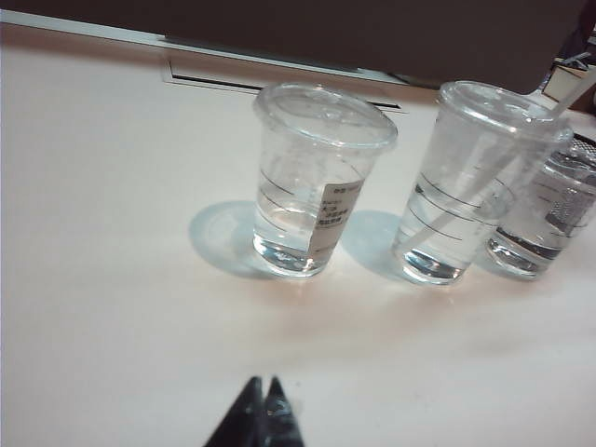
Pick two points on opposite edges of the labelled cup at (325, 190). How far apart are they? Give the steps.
Real size ≈ 13.1 cm
Endpoints: (325, 88), (325, 264)
Size in pixels = 264 − 88 = 176 px
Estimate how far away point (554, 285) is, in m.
0.404
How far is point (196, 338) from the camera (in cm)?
26.1
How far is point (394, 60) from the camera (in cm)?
81.9
